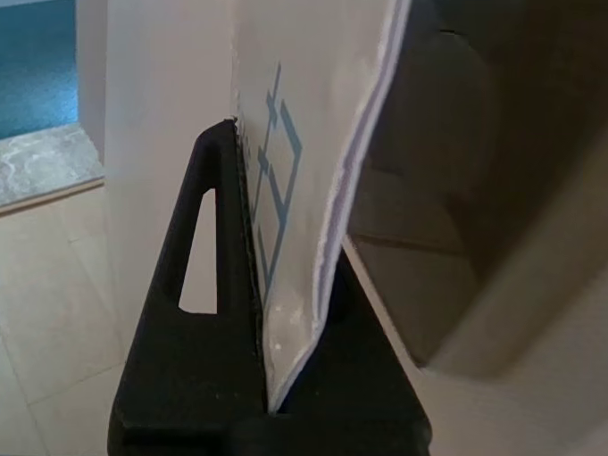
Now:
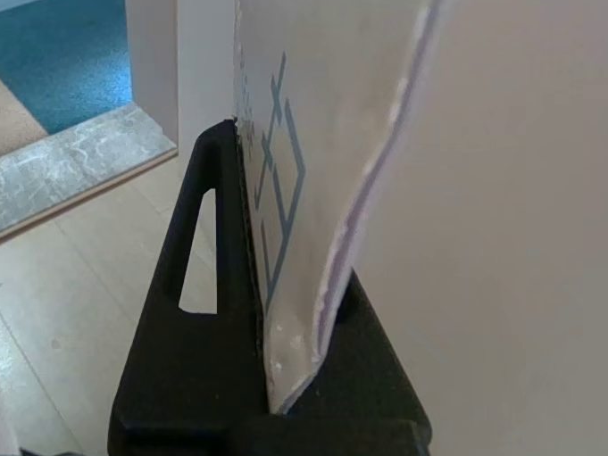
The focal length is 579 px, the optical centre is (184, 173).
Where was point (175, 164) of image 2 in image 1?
[101, 193]
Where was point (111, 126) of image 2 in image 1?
[47, 143]
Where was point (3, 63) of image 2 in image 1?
out of view
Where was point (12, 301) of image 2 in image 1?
out of view
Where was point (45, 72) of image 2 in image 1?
out of view
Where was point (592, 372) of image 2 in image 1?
out of view
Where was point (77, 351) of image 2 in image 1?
out of view
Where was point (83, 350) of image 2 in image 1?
out of view
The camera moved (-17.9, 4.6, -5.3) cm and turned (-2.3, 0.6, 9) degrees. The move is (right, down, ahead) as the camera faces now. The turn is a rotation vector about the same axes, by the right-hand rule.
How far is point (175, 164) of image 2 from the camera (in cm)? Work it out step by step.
Match in image 1: (101, 193)
Lens distortion: small
Corrected for the turn = (101, 193) rotated by (2.3, -0.6, -9) degrees = (97, 183)
Shift in x = 97 − 175 = -78 px
Pixels from centre = 97 − 184 = -87 px
Depth = (focal length × move right − pixels from centre × move ahead) / shift = (579 × (-17.9) − (-87) × (-5.3)) / (-78) = (-10364.1 − 461.1) / (-78) = -10825.2 / (-78) = 138.8 cm
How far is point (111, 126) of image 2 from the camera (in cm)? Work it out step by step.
Match in image 1: (47, 143)
Lens distortion: small
Corrected for the turn = (47, 143) rotated by (2.3, -0.6, -9) degrees = (35, 142)
Shift in x = 35 − 111 = -76 px
Pixels from centre = 35 − 184 = -149 px
Depth = (focal length × move right − pixels from centre × move ahead) / shift = (579 × (-17.9) − (-149) × (-5.3)) / (-76) = (-10364.1 − 789.7) / (-76) = -11153.8 / (-76) = 146.8 cm
